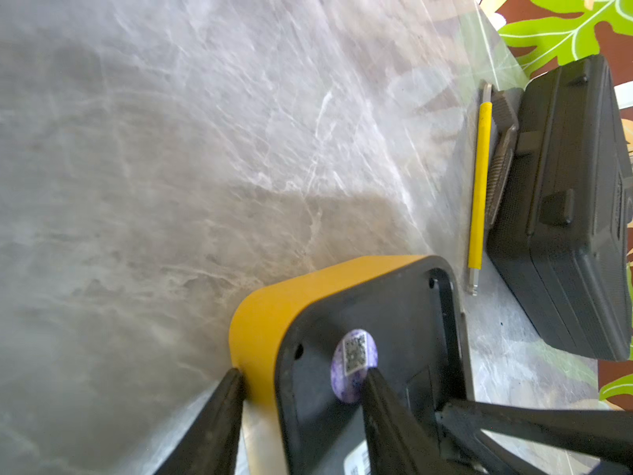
Q: Depth-wise, point (524,414) or point (378,439): which comes first?
A: point (524,414) B: point (378,439)
A: B
Q: How far into the scene is point (66,88), counting from the camera?
A: 76 millimeters B: 11 millimeters C: 21 millimeters D: 40 millimeters
A: A
Q: How much extra distance from the camera does point (436,268) have compared with point (153,208)?
A: 36 millimeters B: 18 millimeters C: 4 millimeters D: 9 millimeters
A: A
Q: Which one's further back, point (364,103) or point (570,180)?
A: point (364,103) B: point (570,180)
A: B
